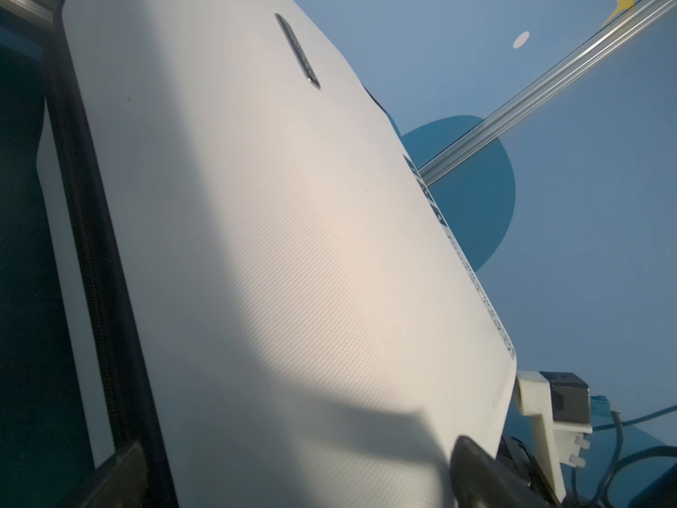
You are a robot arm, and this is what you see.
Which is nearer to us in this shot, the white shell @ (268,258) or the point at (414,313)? The white shell @ (268,258).
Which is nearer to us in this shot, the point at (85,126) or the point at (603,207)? The point at (85,126).
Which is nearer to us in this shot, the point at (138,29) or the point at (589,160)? The point at (138,29).
